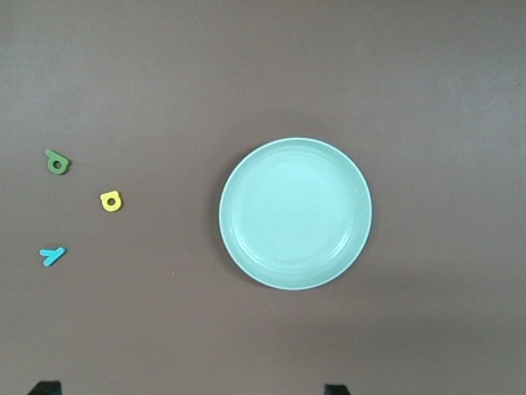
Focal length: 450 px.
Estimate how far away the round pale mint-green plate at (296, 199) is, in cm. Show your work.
Actual span ≈ 19.7 cm
Opposite edges: (295, 138), (295, 289)
Span in the image = 289 - 138 = 151 px
Depth = focal length · actual span / span in the image = 450 · 19.7 / 151 = 58.7 cm
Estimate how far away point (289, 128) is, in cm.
57.9
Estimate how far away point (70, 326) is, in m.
0.62
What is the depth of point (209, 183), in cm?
58.9
